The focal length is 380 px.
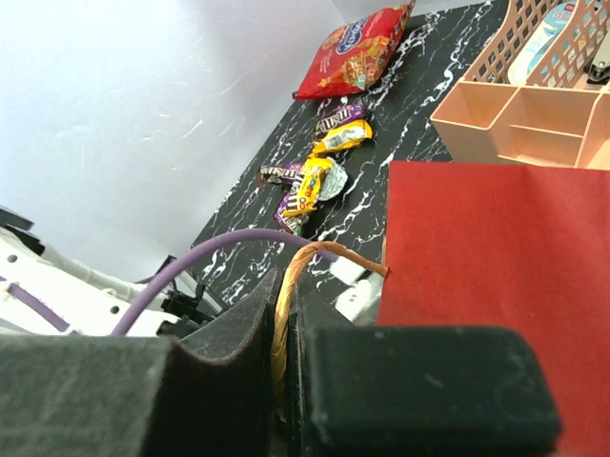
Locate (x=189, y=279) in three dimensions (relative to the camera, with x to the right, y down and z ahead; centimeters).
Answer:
(-24.3, 9.9, 78.0)

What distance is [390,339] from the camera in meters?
0.036

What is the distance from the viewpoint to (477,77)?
477 millimetres

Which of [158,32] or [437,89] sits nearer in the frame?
[437,89]

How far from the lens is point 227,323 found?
8.7 centimetres

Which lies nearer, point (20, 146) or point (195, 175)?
point (20, 146)

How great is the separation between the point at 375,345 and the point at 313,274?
0.537 metres

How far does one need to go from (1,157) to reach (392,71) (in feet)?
2.362

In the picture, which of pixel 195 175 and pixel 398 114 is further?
pixel 195 175

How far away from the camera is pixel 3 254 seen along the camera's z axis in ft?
0.949

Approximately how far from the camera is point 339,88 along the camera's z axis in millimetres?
766

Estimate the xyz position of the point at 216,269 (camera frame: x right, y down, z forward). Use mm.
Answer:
(-175, 74, 737)

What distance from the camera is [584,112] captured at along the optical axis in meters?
0.373

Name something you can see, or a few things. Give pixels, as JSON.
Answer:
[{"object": "twine handle", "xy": [307, 251]}]

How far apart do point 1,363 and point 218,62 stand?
877 millimetres

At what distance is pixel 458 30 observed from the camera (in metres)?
0.663

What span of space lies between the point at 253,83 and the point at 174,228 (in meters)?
0.379

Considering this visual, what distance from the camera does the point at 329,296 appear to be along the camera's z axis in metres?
0.529
